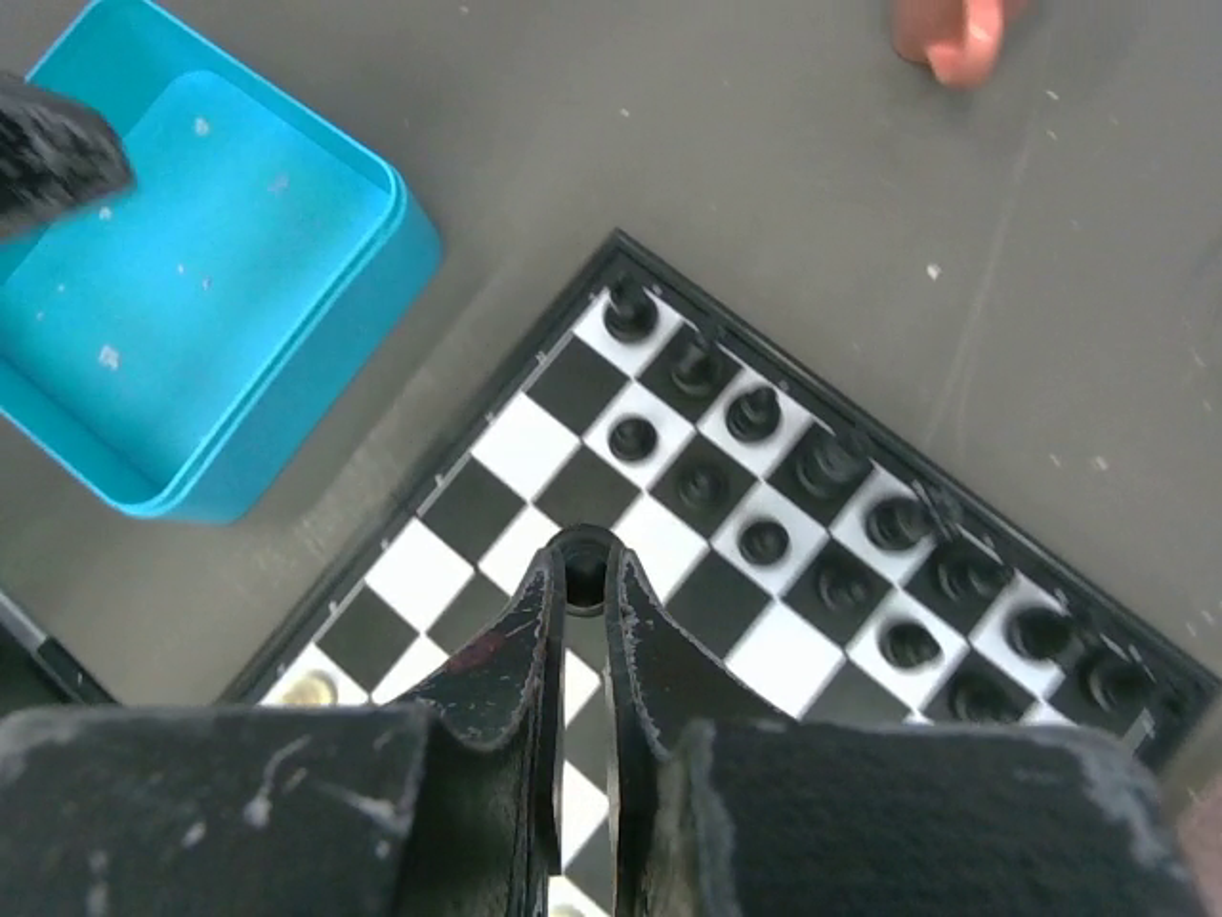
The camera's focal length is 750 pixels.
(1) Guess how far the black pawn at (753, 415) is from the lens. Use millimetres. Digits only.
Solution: 305
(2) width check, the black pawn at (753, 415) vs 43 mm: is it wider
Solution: no
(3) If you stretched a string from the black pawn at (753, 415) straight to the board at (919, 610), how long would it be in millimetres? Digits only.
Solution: 106
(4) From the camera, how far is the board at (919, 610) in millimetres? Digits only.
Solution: 307
